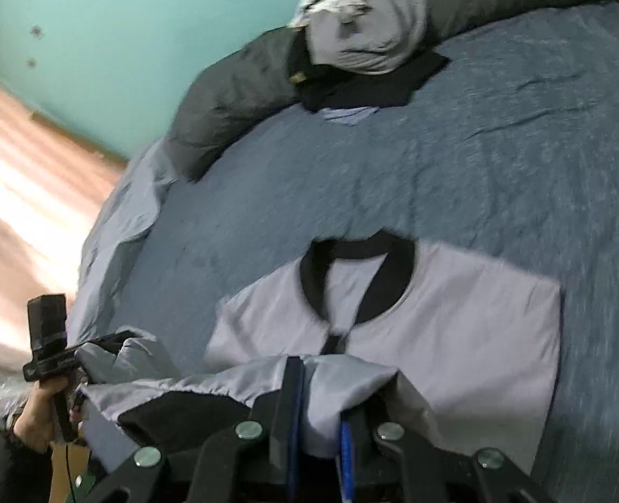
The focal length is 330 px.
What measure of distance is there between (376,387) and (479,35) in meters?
0.675

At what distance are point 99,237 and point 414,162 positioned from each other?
145.9 cm

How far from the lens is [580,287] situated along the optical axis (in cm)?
21.1

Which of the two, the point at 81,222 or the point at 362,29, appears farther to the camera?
the point at 81,222

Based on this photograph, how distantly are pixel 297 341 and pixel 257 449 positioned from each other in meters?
0.307

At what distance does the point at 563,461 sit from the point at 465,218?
0.868 ft

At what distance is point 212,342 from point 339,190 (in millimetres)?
310

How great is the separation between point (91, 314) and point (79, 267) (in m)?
0.492

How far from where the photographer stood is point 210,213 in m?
0.845

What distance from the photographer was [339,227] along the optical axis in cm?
46.6

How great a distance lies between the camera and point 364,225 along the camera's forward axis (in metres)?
0.435

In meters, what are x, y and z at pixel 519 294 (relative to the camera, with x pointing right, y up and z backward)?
(0.178, -0.033, -0.234)

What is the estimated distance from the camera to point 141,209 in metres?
1.269

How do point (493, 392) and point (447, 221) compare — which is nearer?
point (493, 392)

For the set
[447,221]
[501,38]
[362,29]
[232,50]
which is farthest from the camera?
[232,50]

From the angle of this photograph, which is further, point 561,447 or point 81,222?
point 81,222

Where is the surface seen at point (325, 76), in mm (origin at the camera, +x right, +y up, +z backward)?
(33, 395, -658)

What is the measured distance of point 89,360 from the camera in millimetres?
296

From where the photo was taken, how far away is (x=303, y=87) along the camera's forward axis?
2.314 ft

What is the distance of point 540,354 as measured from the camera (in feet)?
0.667

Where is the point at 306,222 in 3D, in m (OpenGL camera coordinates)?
(-0.005, 0.047, -0.527)

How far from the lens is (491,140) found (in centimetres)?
35.4

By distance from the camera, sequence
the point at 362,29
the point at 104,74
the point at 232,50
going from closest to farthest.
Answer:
the point at 362,29 < the point at 232,50 < the point at 104,74
